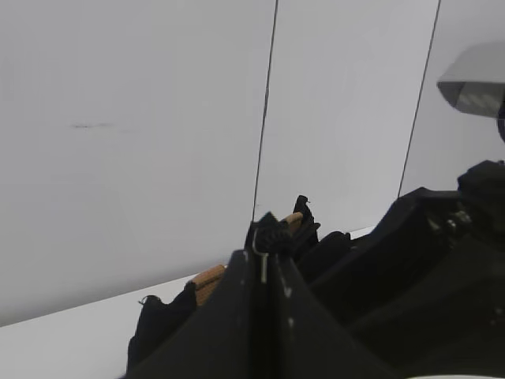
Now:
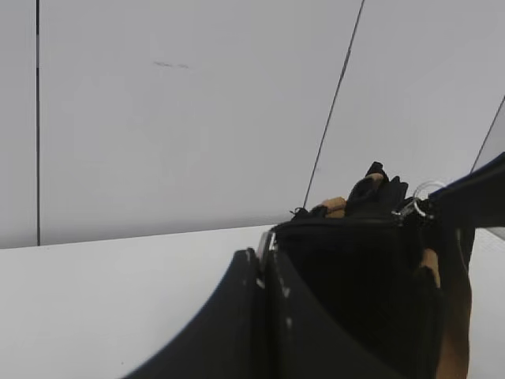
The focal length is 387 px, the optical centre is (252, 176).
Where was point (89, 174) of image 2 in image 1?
[14, 249]
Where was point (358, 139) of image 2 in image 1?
[291, 170]
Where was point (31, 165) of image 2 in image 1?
out of view
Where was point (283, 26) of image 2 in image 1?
[200, 75]
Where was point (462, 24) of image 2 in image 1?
[365, 54]
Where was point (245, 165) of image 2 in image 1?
[184, 213]
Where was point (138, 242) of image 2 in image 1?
[77, 312]
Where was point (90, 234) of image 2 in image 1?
[23, 313]
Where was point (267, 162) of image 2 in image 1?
[206, 206]
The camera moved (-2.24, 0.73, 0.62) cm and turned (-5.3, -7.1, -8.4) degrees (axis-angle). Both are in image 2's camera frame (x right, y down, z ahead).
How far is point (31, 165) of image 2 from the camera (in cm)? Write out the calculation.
Match in image 1: out of view, so can't triangulate
Depth by eye ≈ 45.3 cm
